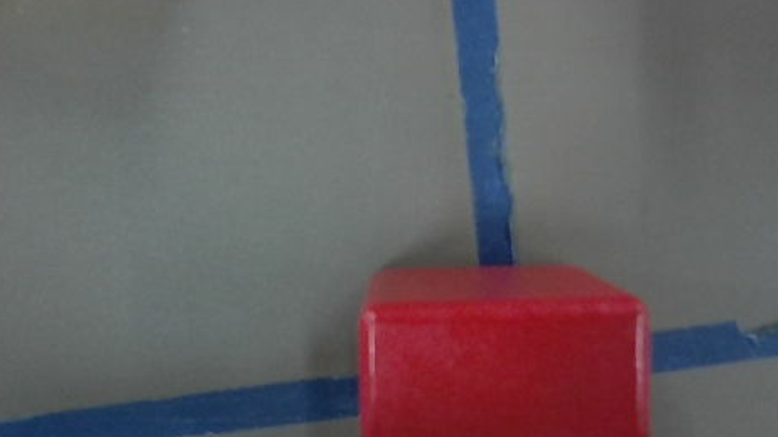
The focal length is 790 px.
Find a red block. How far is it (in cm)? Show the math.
Location: (503, 373)
Endpoints: (363, 428), (648, 420)
Span in the image = √((648 - 363)² + (428 - 420)²) = 285 px
True span ≈ 4.9 cm
Depth = focal length · true span / span in the image = 790 · 4.9 / 285 = 13.6 cm
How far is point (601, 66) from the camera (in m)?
0.18
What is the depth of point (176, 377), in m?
0.18
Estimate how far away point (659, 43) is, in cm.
18.1
